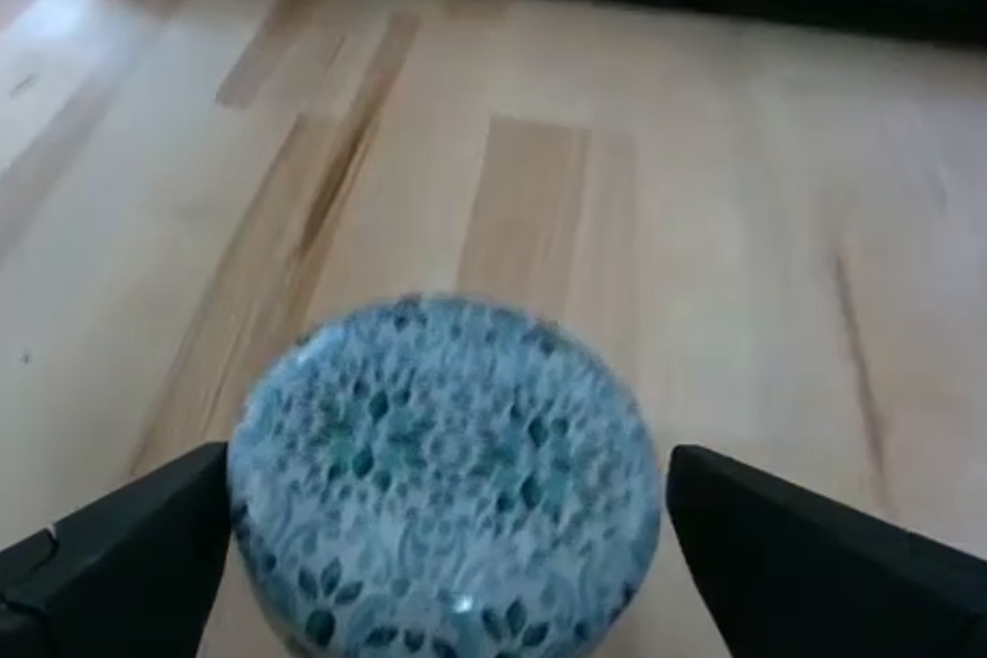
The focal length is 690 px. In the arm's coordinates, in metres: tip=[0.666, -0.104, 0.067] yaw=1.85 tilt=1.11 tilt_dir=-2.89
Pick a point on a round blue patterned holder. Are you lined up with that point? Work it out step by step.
Round blue patterned holder: pixel (439, 505)
Spot straight below the gripper: (456, 472)
Error right in the image ~ -0.005 m
Error up in the image ~ -0.014 m
Image right, in the arm's axes = (cos(yaw), sin(yaw)) = (cos(1.85), sin(1.85)) = (-0.276, 0.961)
Image up, in the arm's axes = (-sin(yaw), cos(yaw)) = (-0.961, -0.276)
Move = error right * image right + error up * image up = -0.005 * (-0.276, 0.961) + (-0.014) * (-0.961, -0.276) = (0.015, -0.001) m
Target = tip + move = (0.666, -0.104) + (0.015, -0.001) = (0.681, -0.105) m
Distance to move = sqrt(0.015**2 + (-0.001)**2) = 0.015 m
Lined up (within 0.02 m)? 0.015 < 0.02, so yes
